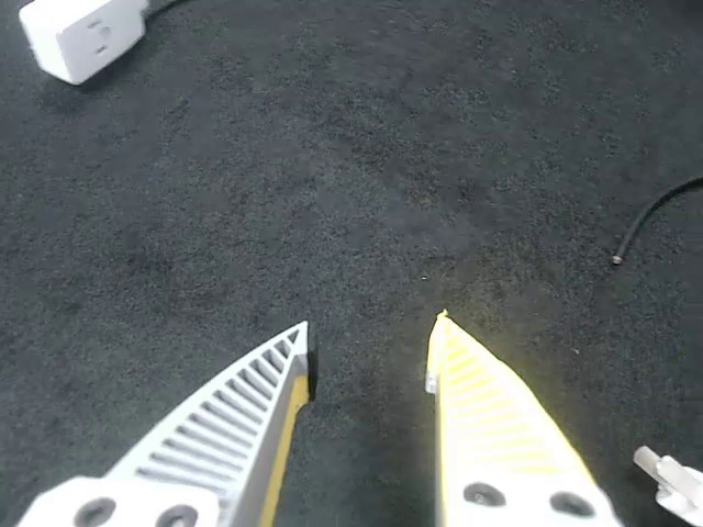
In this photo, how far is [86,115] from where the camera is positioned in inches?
8.45

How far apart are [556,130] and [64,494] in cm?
22.4

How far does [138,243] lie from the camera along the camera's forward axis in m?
0.187

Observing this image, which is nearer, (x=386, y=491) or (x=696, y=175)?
(x=386, y=491)

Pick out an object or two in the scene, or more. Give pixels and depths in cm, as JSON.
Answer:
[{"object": "plug", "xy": [670, 478], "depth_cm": 14.6}]

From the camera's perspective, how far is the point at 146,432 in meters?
0.155

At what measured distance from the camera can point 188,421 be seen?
0.093m

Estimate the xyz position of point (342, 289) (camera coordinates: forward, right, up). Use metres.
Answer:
(0.182, 0.001, -0.012)

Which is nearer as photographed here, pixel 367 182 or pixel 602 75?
pixel 367 182

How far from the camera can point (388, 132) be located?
21.9 cm

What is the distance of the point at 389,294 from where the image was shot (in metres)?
0.182

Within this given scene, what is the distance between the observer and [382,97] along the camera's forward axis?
0.230m

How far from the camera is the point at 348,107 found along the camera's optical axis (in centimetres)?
22.6

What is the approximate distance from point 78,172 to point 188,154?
0.141ft

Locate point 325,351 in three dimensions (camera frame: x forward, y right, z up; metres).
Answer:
(0.171, -0.005, -0.032)

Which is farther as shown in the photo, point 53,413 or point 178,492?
point 53,413

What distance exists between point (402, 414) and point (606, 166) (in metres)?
0.141

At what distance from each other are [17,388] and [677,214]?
0.252 m
